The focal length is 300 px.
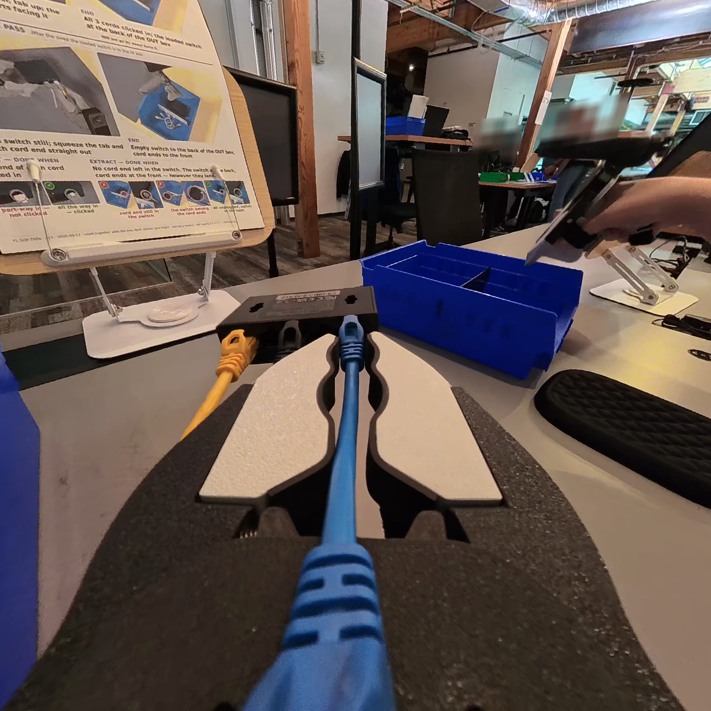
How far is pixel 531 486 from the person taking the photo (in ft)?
0.22

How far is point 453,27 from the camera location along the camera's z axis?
4935mm

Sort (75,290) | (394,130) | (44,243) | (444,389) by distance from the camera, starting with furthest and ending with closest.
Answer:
(75,290) > (394,130) > (44,243) > (444,389)

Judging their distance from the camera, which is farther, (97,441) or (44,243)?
(44,243)

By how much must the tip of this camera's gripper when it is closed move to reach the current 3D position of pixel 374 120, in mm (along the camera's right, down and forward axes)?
(60, -732, 794)

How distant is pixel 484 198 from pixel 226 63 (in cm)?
342.2

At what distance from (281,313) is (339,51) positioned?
6115mm

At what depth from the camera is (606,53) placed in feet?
16.33

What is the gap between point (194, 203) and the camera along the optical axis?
0.39 meters

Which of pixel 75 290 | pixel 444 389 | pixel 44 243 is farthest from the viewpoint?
pixel 75 290

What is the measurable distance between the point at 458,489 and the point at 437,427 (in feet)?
0.06

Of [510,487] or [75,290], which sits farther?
[75,290]

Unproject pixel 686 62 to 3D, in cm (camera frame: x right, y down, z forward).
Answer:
(512.0, -453.6, 461.1)

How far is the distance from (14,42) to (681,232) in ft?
2.44

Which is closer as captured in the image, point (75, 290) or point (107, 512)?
point (107, 512)

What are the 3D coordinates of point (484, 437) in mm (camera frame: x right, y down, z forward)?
(34, 21, 78)

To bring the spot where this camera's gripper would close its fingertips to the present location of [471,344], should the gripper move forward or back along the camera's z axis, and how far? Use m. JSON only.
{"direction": "forward", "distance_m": 0.268}

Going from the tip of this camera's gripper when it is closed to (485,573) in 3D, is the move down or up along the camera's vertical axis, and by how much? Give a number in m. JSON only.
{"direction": "down", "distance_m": 0.043}

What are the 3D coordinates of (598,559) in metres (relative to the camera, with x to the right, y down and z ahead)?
(0.044, 0.037, 0.054)

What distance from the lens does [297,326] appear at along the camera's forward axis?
0.487 ft

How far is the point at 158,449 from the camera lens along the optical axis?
280 mm

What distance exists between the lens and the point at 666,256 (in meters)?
1.09

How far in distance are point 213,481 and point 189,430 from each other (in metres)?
0.05

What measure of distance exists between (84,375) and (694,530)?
0.63m

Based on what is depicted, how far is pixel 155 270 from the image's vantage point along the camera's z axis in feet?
9.14

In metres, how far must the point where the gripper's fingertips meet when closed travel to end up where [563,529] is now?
0.10

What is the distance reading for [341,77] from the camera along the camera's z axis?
4.54 meters
